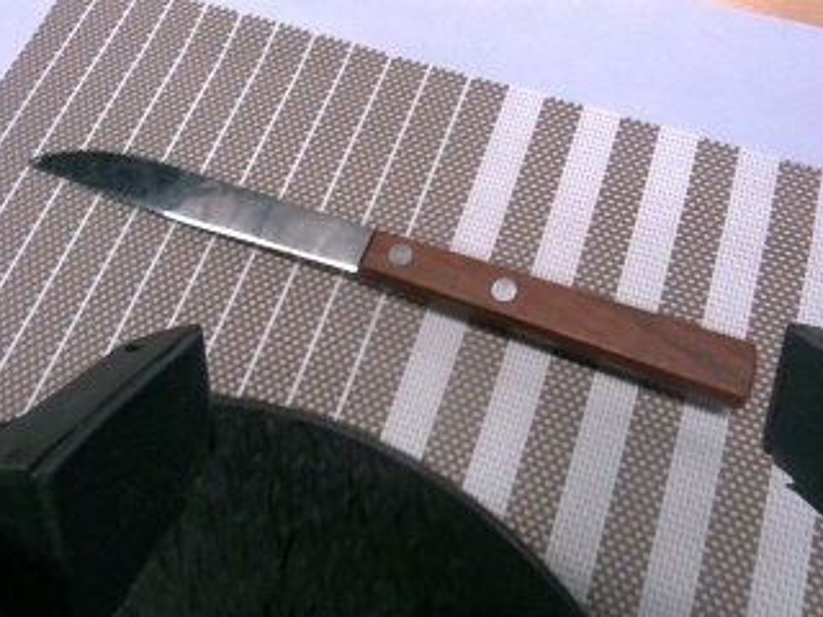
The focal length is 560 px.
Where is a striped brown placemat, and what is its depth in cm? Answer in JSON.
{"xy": [747, 242], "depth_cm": 14.7}
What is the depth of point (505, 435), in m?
0.13
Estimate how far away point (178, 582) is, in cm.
11.5
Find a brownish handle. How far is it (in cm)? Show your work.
Pixel: (651, 345)
Edge pixels: (363, 257), (751, 377)
Size in the image = √((751 - 363)² + (377 - 257)²) = 406 px
Physical size ≈ 9.5 cm
Depth = focal length × physical size / size in the image = 560 × 9.5 / 406 = 13.1 cm
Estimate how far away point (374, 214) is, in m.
0.15
